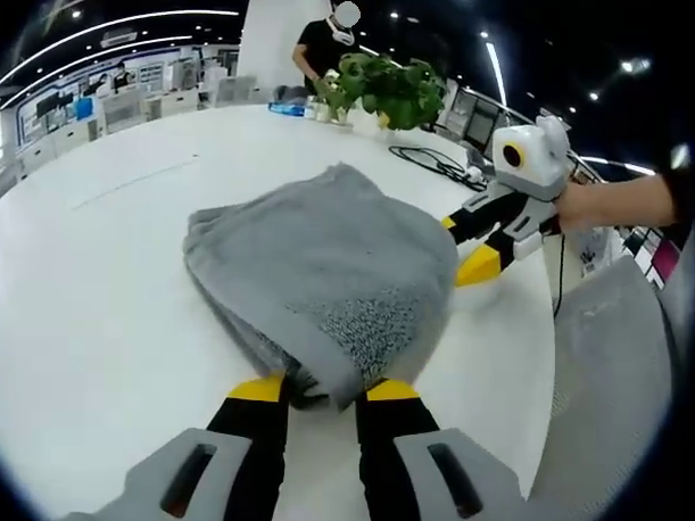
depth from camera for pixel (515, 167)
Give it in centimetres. I'd say 18.4 centimetres.
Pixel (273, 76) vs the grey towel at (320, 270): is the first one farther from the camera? Yes
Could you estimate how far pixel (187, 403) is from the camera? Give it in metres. It's 0.093 metres away.
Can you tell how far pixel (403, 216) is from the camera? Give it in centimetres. Pixel (403, 216) sits about 20.3 centimetres away.
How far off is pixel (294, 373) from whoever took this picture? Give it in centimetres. I'd say 9.6 centimetres.
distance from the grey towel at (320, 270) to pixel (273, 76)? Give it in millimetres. That's roughly 3129 millimetres.
